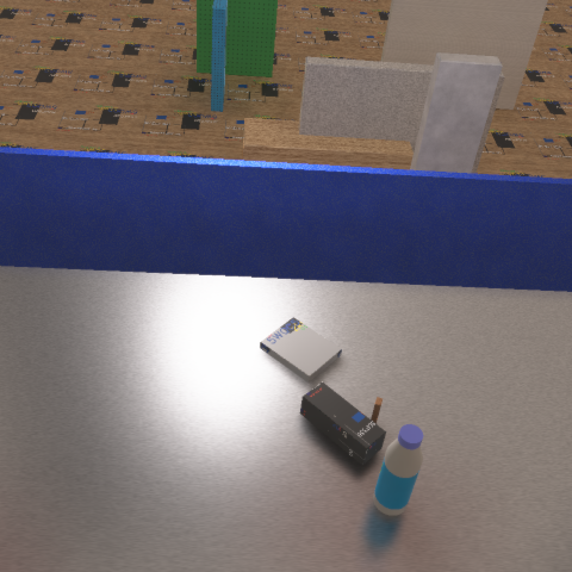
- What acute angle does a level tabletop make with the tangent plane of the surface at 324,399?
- 0°
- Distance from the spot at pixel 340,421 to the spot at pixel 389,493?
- 13.5 cm
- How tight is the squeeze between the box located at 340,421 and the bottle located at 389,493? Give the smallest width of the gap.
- 4.1 cm
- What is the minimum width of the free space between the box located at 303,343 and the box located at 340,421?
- 3.6 cm
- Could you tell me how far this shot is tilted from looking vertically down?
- 49°
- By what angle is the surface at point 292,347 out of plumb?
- 90°
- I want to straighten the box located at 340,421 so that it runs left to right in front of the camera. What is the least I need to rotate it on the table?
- 45°
